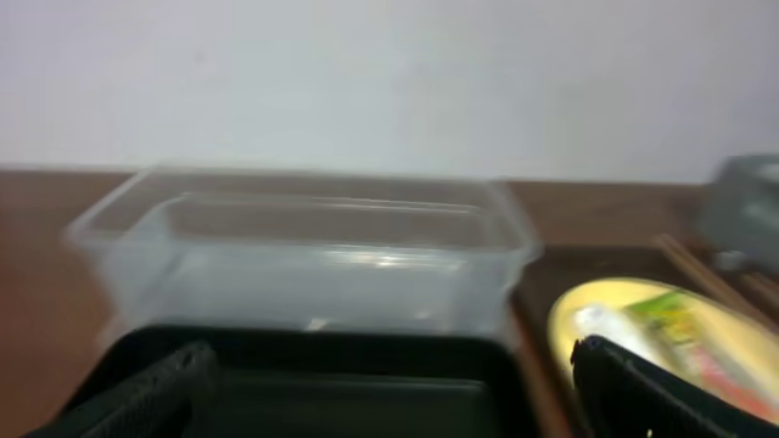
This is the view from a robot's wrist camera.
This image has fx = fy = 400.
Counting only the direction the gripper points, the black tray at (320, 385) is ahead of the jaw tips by 130 mm.
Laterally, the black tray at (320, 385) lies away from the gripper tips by 51 mm left.
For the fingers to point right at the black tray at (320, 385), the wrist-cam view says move down.
